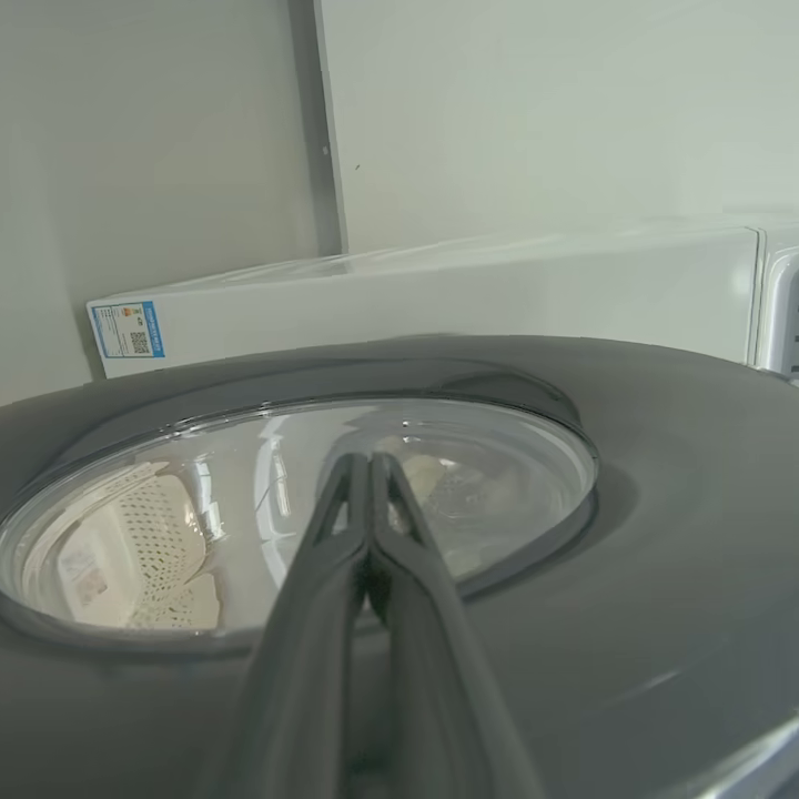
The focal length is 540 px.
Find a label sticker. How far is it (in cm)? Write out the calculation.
Location: (128, 329)
Edge pixels: (125, 303), (131, 357)
Apparent size = sqrt((131 - 125)^2 + (357 - 303)^2) = 54 px
True size: about 6.7 cm
Distance = focal length * true size / apparent size = 540 * 6.7 / 54 = 67.0 cm
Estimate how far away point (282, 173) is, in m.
1.061
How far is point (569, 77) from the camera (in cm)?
85.6
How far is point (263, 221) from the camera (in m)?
1.003
